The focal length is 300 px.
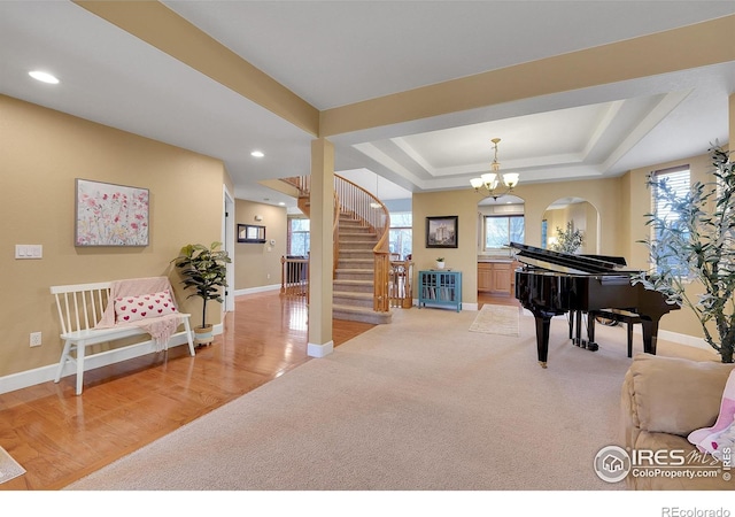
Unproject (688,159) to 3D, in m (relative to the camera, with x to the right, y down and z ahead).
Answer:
(4.22, -1.31, 3.89)

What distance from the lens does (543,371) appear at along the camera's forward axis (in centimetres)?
294

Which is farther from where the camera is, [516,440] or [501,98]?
[501,98]

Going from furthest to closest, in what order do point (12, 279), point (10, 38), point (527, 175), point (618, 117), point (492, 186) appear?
1. point (527, 175)
2. point (492, 186)
3. point (618, 117)
4. point (12, 279)
5. point (10, 38)

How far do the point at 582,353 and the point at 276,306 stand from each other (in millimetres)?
5239

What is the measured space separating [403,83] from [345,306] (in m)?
3.68

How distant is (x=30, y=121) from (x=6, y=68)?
0.66m

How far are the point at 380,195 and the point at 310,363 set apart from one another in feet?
23.4

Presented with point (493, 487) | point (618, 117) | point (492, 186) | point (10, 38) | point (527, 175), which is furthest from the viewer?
point (527, 175)

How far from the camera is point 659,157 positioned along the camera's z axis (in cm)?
396

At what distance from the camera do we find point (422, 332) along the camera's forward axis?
170 inches

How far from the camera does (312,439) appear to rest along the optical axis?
1837mm

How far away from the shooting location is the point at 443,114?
8.71 feet

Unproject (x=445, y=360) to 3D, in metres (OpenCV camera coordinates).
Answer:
(0.85, 1.11, 3.23)

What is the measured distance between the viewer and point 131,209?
3.23 m

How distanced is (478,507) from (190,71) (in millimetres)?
3045

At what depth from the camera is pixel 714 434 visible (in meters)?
1.07

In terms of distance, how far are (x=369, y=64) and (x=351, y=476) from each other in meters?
2.86

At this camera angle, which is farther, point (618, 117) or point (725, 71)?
point (618, 117)

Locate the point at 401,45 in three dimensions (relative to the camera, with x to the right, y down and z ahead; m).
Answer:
(0.25, -1.58, 2.19)

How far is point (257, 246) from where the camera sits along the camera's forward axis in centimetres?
810

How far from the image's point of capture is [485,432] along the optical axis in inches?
75.7
